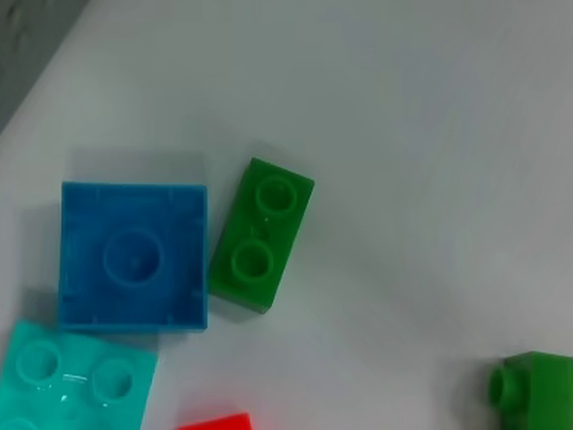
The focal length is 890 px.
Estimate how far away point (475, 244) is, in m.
0.206
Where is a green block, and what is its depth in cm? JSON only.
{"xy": [253, 250], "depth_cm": 19.3}
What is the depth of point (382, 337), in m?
0.199
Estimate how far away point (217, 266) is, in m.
0.192
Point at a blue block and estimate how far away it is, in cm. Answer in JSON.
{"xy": [133, 240], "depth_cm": 19.2}
